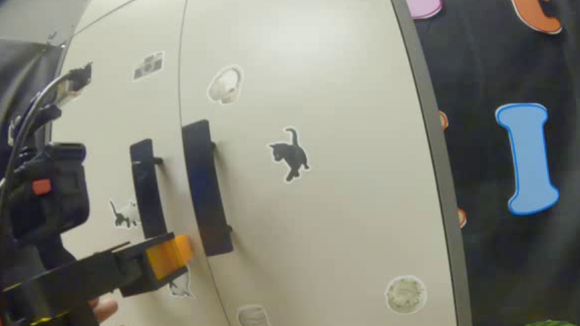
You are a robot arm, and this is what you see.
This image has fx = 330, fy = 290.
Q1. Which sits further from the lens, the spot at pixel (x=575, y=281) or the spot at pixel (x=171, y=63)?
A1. the spot at pixel (x=575, y=281)

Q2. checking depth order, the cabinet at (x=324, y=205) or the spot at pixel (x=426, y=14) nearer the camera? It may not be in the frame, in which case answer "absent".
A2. the cabinet at (x=324, y=205)

